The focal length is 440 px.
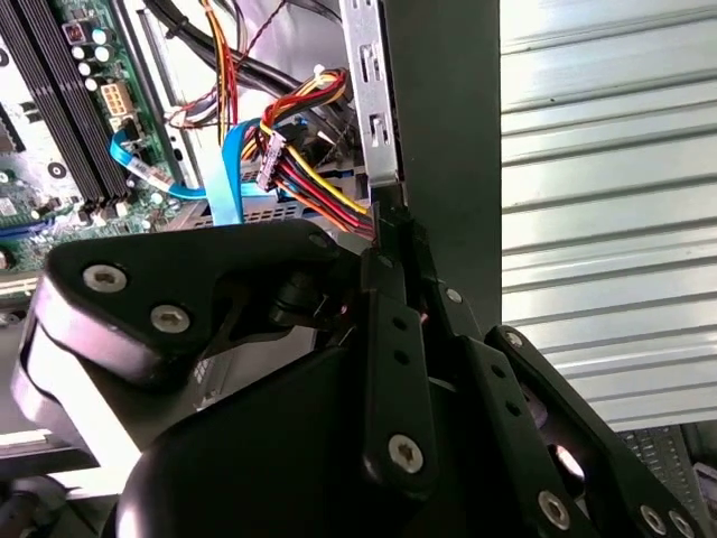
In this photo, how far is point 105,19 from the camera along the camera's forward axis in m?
0.270

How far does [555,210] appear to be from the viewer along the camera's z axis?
362 millimetres

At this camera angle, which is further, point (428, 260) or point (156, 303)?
point (428, 260)

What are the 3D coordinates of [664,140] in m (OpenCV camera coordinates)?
(0.234, -0.096, 0.334)

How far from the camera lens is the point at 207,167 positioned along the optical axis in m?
0.130

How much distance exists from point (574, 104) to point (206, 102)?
258 mm

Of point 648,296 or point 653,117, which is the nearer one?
point 653,117

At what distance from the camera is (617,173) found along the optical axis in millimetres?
347

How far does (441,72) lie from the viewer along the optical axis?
0.475 feet

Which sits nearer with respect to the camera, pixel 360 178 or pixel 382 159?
pixel 382 159

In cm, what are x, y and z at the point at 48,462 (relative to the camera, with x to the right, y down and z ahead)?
(-16.6, 10.5, 23.5)

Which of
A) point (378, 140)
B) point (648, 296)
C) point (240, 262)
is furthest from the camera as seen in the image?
point (648, 296)

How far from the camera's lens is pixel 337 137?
25.8 cm

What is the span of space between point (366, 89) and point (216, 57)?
0.125m

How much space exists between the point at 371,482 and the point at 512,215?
33.7cm

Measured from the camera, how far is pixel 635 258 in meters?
0.386

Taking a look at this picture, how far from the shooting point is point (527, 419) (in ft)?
0.275

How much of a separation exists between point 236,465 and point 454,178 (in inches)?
5.12

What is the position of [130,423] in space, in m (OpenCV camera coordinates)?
(-0.036, 0.024, 0.069)

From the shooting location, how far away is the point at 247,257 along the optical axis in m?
0.097

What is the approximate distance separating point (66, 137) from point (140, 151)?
0.156 feet

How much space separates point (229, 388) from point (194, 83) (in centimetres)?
20.2

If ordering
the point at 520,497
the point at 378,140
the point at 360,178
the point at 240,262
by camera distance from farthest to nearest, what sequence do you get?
1. the point at 360,178
2. the point at 378,140
3. the point at 240,262
4. the point at 520,497
